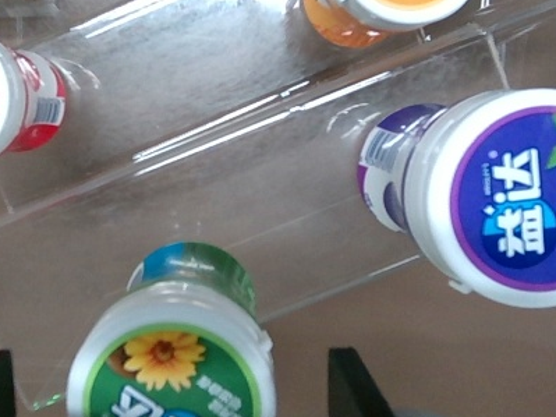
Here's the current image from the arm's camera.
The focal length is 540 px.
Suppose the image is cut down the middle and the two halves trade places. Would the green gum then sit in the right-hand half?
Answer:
yes
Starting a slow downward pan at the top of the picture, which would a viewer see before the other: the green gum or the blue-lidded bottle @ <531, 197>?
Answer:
the blue-lidded bottle
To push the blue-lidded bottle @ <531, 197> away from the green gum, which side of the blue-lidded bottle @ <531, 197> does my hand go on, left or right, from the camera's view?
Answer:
left
